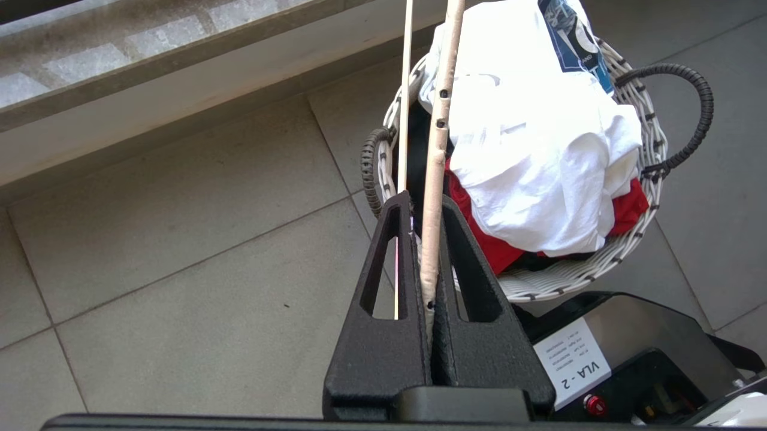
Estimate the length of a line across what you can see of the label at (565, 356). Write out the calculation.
True size ≈ 9.3 cm
Edges: (553, 334), (585, 392)
Size in pixels = √((585 − 553)² + (392 − 334)²) = 66 px
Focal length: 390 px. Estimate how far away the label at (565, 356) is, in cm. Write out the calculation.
Distance = focal length × true size ÷ size in pixels = 390 × 9.3 ÷ 66 = 55.0 cm
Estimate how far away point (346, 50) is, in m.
0.724
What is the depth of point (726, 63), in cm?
90.9
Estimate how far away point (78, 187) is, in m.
0.724
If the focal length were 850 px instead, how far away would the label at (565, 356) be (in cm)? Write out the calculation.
Distance = focal length × true size ÷ size in pixels = 850 × 9.3 ÷ 66 = 119.8 cm
